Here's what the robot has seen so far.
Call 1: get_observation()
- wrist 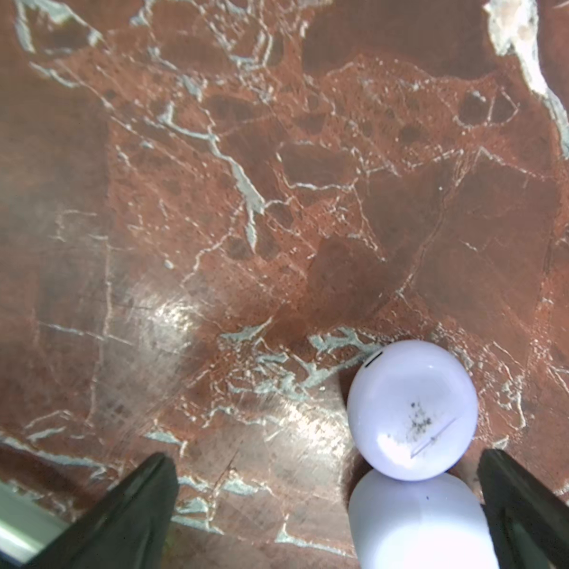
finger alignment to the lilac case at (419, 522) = right: 3.3 centimeters, down: 3.5 centimeters
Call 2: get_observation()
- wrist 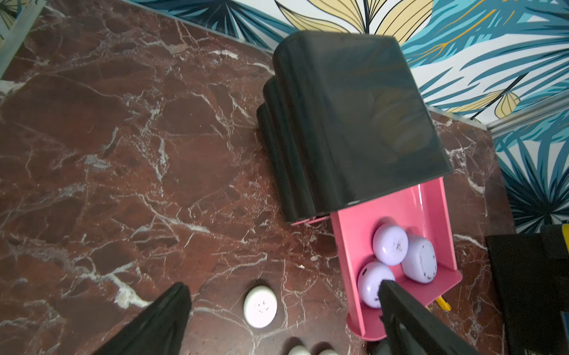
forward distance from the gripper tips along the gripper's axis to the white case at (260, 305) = 11.5 centimeters
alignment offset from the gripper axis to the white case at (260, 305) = left: 3.4 centimeters, down: 19.7 centimeters
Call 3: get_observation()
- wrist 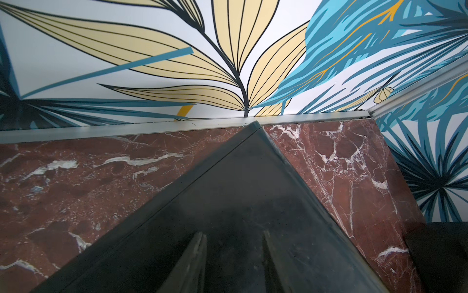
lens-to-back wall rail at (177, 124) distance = 32.9 centimeters
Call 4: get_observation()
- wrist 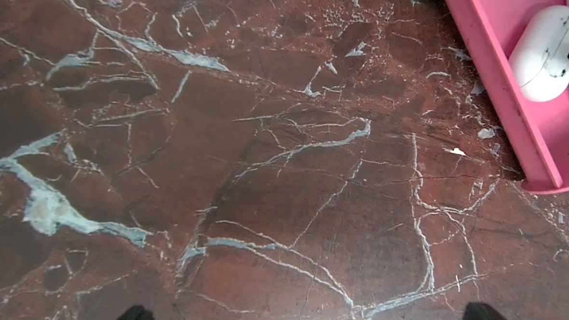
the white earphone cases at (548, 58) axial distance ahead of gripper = 14.2 centimeters
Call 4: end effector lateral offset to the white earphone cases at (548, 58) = right: 15.2 centimeters
